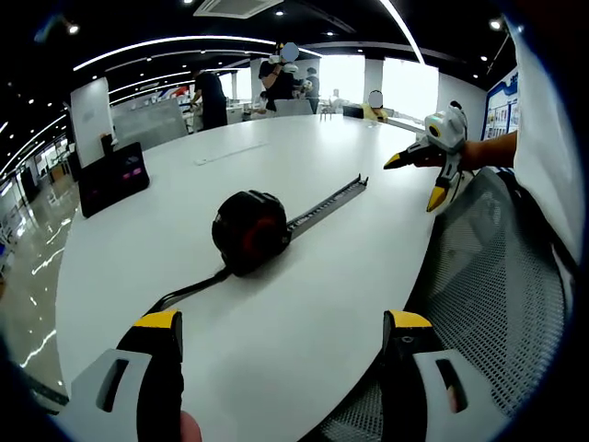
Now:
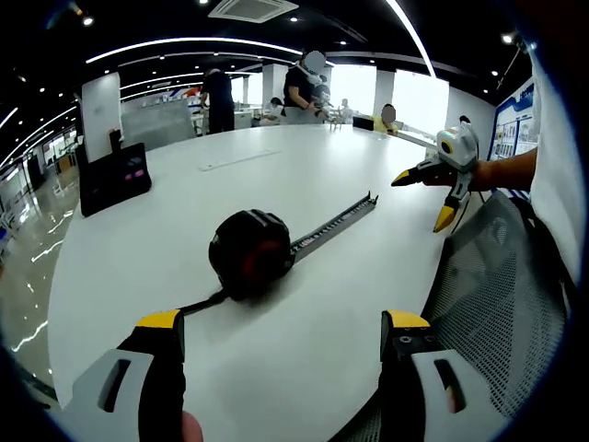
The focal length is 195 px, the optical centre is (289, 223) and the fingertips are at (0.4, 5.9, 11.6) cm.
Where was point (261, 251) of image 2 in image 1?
[259, 227]
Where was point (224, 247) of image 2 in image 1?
[225, 225]
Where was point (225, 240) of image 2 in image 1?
[226, 219]
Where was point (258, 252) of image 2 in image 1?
[256, 227]
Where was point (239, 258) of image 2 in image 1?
[239, 234]
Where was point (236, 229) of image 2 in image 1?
[235, 207]
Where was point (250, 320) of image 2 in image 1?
[252, 294]
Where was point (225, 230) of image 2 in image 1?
[225, 209]
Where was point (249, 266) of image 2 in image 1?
[249, 242]
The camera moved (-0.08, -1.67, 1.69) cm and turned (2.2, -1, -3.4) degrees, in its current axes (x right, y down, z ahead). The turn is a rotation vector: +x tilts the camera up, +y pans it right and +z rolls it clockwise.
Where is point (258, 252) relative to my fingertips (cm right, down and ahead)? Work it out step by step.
Same point in image 1: (256, 227)
Lens distortion: small
Without the rotation = (256, 227) rotated by (-2.2, 1, 3.4) degrees = (259, 233)
Disparity in y = 233 - 252 = -19 px
Pixels from centre = 233 - 223 = 10 px
Depth = (focal length · move down - pixels from centre · move ahead) / disparity = (195 · (-1.67) - 10 · 1.69) / (-19) = (-325.65 - 16.9) / (-19) = -342.55 / (-19) = 18.0 cm
Right of the camera = (x - centre x) · depth / focal length = (258 - 289) · 18.0 / 195 = -2.9 cm
Down from the camera = (y - centre y) · depth / focal length = (252 - 223) · 18.0 / 195 = 2.7 cm
Offset = (right, down, depth) - fingertips = (-2.9, 2.7, 18.0) - (0.4, 5.9, 11.6) = (-3.3, -3.2, 6.4) cm
If I closed now, would that point be between the fingertips? no
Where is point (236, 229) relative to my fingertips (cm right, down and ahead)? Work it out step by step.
Same point in image 1: (235, 207)
Lens distortion: too large to triangulate
Depth by eye ≈ 17.1 cm
Right of the camera ≈ -4.8 cm
Down from the camera ≈ 0.6 cm
Offset = (right, down, depth) - fingertips = (-4.8, 0.6, 17.1) - (0.4, 5.9, 11.6) = (-5.2, -5.3, 5.5) cm
If I closed now, would that point be between the fingertips? no
